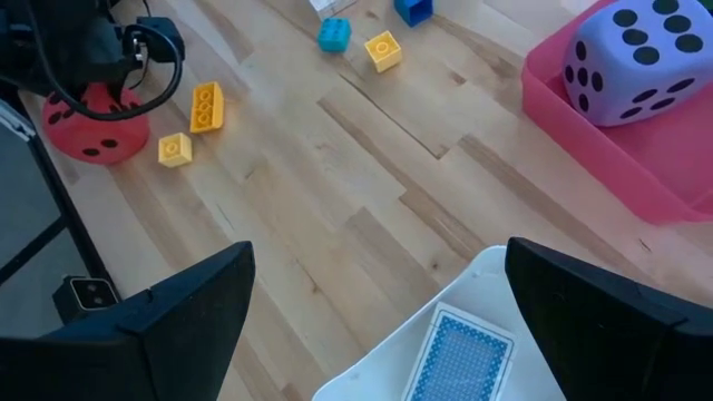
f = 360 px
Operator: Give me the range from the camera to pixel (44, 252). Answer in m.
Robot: 1.566 m
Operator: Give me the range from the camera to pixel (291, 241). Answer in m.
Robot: 0.384 m
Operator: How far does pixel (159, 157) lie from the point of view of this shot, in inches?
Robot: 17.0 in
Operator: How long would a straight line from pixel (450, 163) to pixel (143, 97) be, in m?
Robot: 0.427 m
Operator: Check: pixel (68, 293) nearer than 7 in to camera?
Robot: no
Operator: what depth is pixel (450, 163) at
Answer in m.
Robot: 0.368 m
